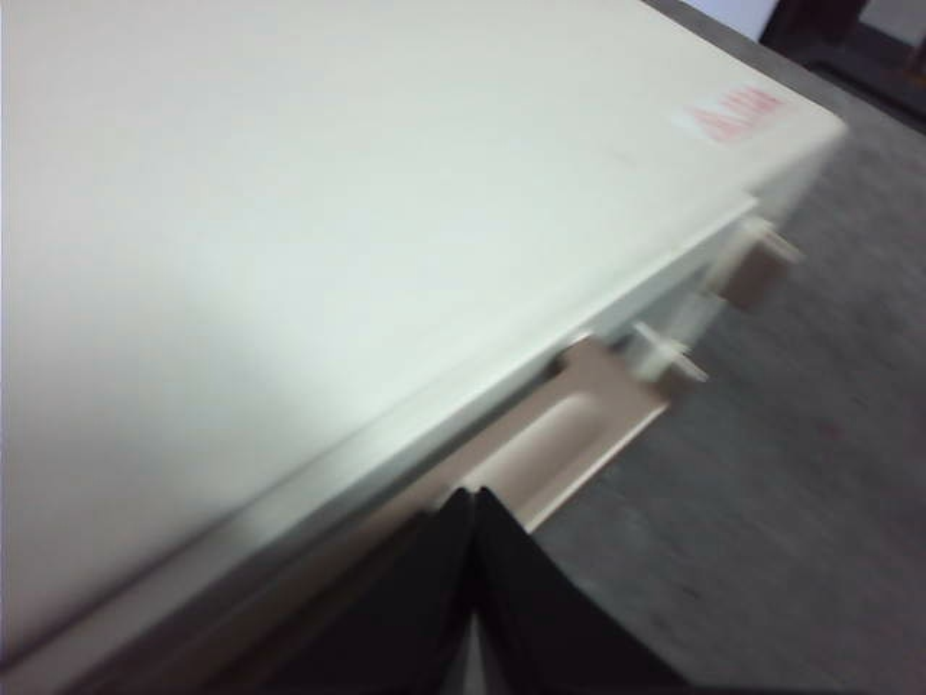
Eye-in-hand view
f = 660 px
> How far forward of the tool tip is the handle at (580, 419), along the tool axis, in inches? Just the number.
0.9
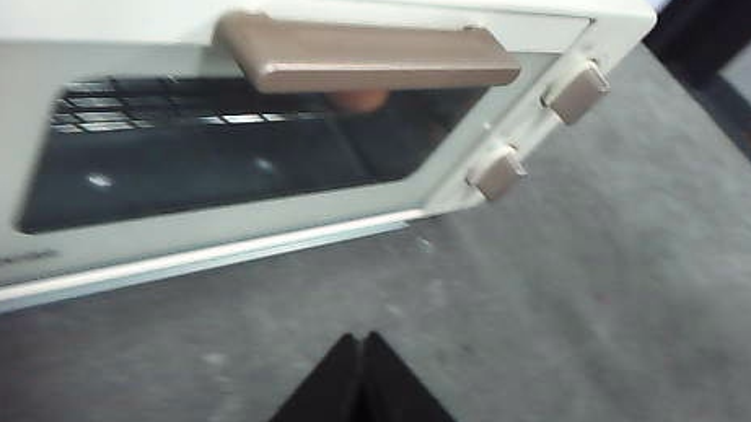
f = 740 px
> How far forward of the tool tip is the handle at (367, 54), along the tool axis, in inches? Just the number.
5.8
